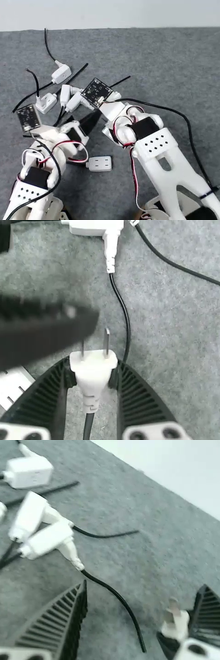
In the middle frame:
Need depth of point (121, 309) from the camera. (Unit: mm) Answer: The camera is 217 millimetres from point (121, 309).
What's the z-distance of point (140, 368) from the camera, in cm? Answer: The depth is 21.9 centimetres.
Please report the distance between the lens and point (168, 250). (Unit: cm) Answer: Somewhere near 23.1 centimetres.
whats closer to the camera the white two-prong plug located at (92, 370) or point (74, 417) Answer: The nearer one is the white two-prong plug located at (92, 370).
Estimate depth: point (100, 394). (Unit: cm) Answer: Close to 11.7 centimetres.
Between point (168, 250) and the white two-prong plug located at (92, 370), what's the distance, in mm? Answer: Looks like 182 millimetres.
